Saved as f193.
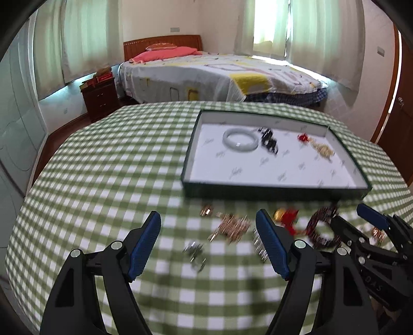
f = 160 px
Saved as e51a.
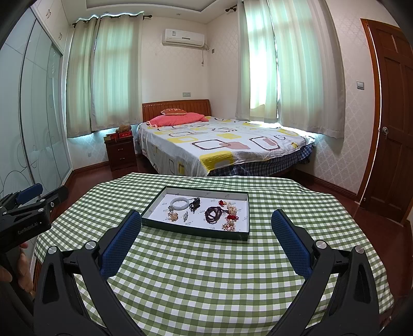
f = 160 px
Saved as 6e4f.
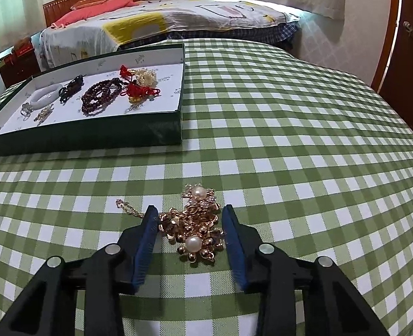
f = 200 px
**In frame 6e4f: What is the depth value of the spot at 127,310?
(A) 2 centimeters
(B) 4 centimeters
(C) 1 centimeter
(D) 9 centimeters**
D

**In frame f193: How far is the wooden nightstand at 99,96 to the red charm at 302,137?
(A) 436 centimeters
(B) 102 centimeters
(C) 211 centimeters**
C

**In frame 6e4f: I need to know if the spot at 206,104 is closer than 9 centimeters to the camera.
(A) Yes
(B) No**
B

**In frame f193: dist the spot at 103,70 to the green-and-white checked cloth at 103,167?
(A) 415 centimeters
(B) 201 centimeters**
B

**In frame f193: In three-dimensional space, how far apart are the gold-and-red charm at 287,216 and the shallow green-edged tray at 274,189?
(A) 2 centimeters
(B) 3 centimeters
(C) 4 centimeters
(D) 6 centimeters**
C

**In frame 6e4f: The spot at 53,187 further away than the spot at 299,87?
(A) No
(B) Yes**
A

